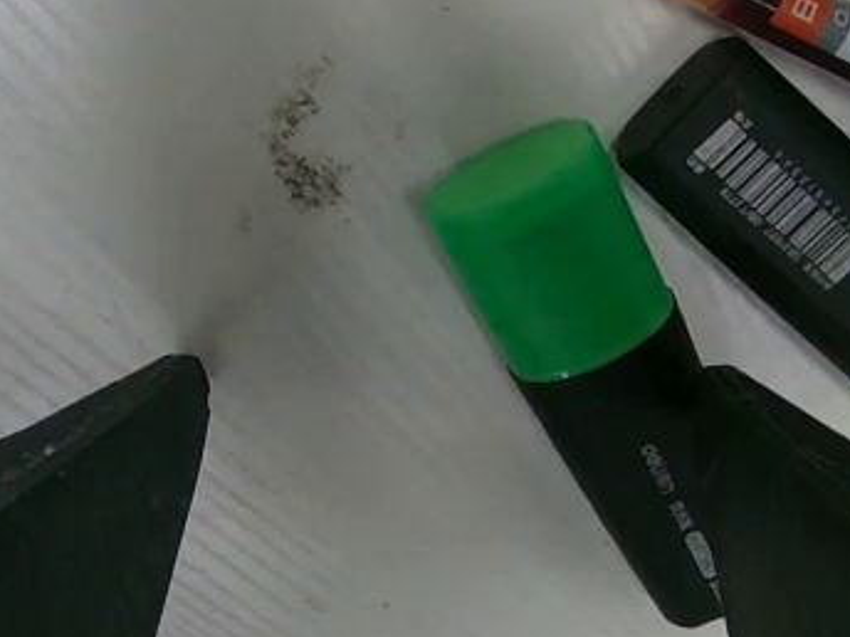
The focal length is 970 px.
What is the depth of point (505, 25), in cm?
12.9
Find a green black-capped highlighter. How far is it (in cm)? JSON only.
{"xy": [534, 223], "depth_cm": 12.8}
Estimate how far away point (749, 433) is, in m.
0.116
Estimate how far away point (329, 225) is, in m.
0.141
